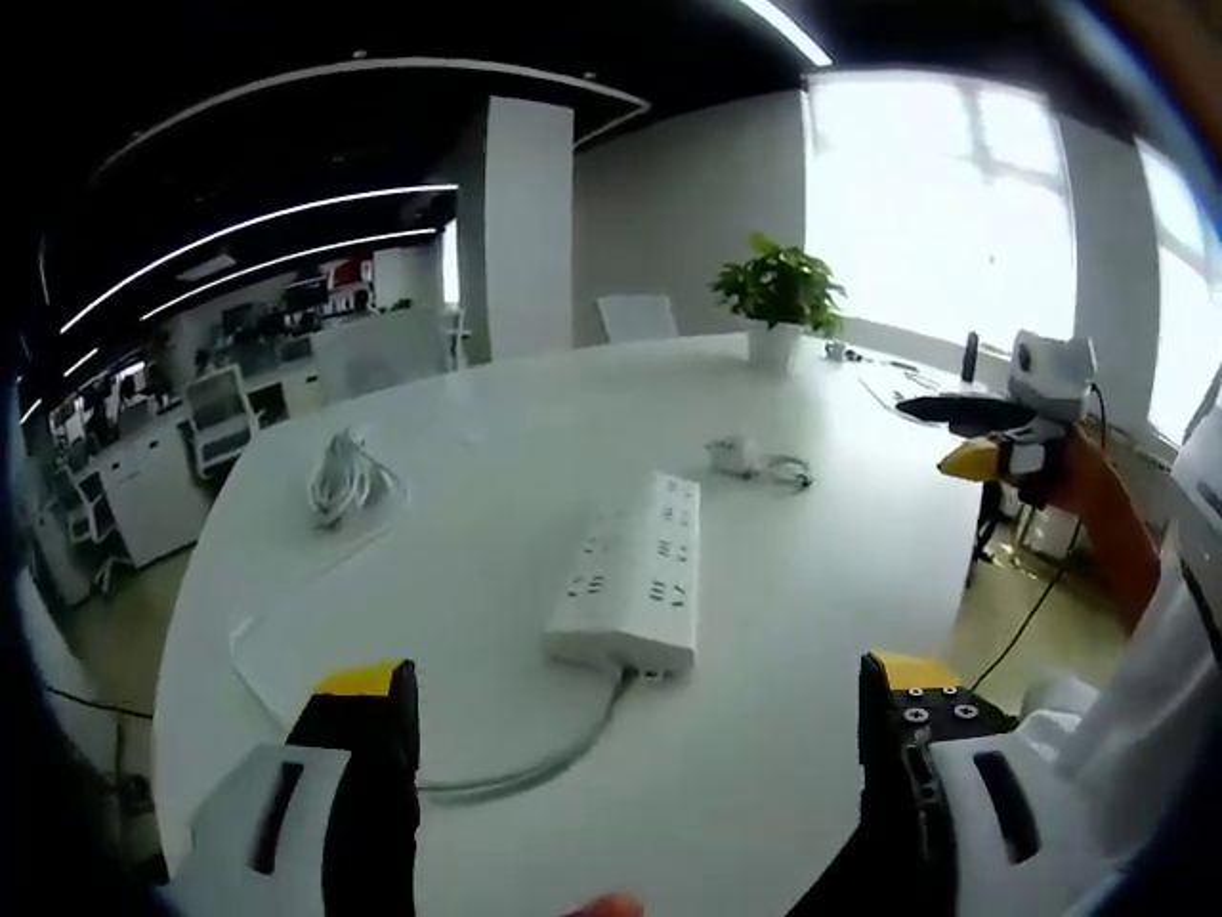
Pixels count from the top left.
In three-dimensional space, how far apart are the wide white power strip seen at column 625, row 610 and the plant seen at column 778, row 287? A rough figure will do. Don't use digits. thirty-seven inches
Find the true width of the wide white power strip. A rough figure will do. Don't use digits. three inches
